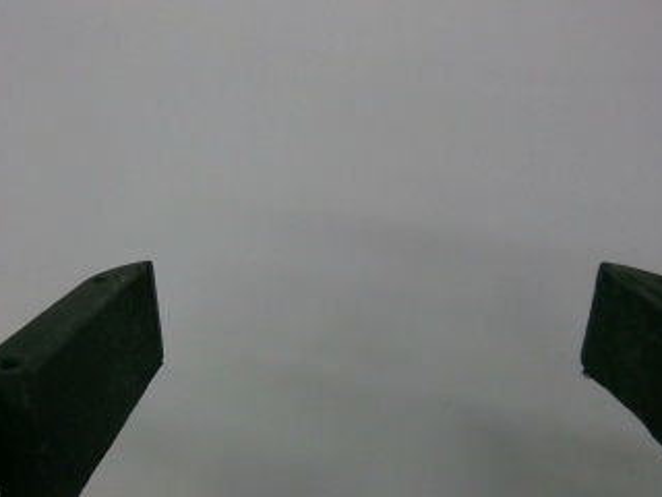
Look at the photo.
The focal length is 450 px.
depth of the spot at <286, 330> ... 13.6 cm
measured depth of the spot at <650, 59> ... 23.7 cm
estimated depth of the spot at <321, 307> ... 14.1 cm
